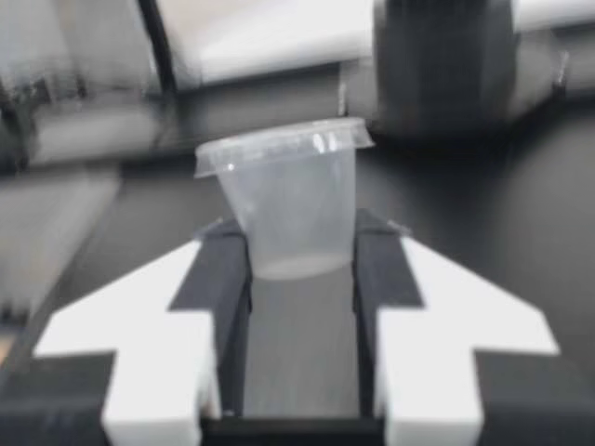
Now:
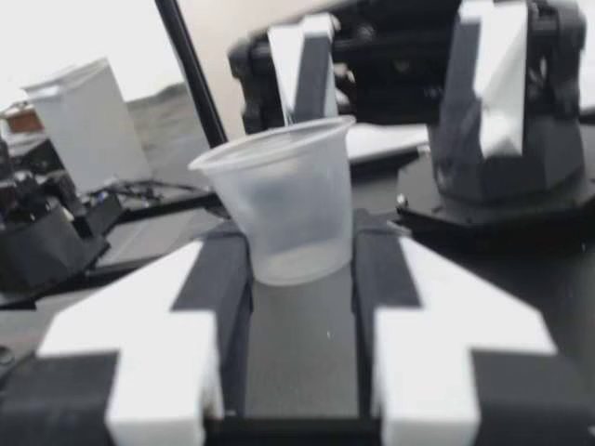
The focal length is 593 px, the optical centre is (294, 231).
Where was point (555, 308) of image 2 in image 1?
[479, 213]
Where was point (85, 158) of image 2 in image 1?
[3, 57]
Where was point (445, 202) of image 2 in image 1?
[383, 111]
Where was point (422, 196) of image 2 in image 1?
[362, 106]
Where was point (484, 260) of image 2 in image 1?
[417, 169]
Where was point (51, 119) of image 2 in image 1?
out of view
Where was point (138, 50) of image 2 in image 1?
out of view
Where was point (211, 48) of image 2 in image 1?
out of view
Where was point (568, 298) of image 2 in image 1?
[491, 205]
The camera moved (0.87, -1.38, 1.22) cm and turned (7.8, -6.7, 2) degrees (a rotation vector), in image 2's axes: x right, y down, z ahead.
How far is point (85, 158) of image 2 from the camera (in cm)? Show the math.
Match in image 1: (3, 57)
Lens distortion: small
Corrected for the turn = (3, 57) rotated by (-7.8, 6.7, -2) degrees = (87, 156)
Parallax in x = 87 - 85 = 2 px, too small to triangulate
Estimated depth: about 298.7 cm
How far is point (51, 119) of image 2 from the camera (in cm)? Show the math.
Match in image 1: out of view, so can't triangulate
Estimated depth: about 292.0 cm
